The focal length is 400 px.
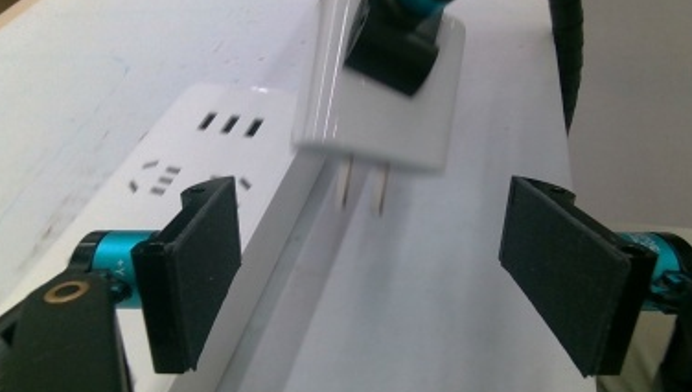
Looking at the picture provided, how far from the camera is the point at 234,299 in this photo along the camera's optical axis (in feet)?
0.506

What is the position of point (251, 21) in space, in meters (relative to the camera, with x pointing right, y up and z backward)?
(-0.079, 0.145, -0.328)

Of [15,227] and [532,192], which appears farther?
[15,227]

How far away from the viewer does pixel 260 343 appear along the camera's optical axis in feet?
0.530

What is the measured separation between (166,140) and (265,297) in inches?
3.78

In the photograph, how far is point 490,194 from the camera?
193 millimetres

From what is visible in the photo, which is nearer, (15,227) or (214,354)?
(214,354)

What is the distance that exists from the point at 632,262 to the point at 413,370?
0.325 ft

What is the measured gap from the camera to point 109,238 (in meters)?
0.079

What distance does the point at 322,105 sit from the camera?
0.118m

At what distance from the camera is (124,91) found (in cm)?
29.0

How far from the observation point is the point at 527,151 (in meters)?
0.206

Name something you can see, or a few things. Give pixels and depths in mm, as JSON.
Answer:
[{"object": "white power strip", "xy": [212, 162], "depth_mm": 187}]

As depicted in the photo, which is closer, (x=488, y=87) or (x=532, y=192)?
(x=532, y=192)

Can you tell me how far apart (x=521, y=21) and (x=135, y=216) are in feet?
0.888

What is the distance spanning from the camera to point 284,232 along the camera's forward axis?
0.603ft

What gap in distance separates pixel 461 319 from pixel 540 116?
0.414ft

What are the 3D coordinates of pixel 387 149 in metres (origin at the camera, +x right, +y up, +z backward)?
(0.012, 0.014, -0.122)
